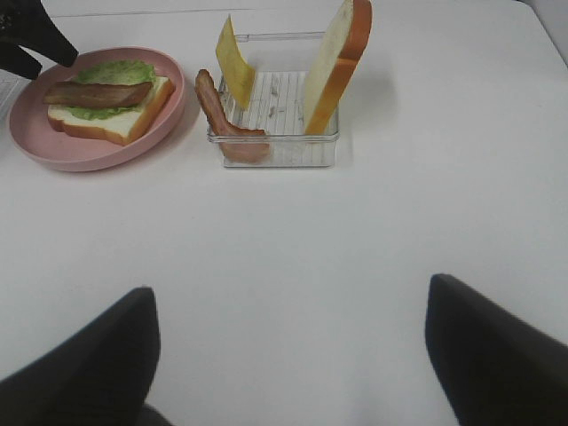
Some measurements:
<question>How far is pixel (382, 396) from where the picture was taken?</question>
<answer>The camera is 323 millimetres from pixel (382, 396).</answer>
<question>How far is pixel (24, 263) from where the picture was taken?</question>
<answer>The camera is 421 millimetres from pixel (24, 263).</answer>
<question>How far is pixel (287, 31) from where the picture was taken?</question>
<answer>The camera is 648 millimetres from pixel (287, 31).</answer>
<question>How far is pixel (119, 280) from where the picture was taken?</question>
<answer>The camera is 401 millimetres from pixel (119, 280).</answer>
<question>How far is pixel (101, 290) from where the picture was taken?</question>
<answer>The camera is 397 millimetres from pixel (101, 290).</answer>
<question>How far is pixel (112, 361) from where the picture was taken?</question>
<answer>The camera is 92 millimetres from pixel (112, 361).</answer>
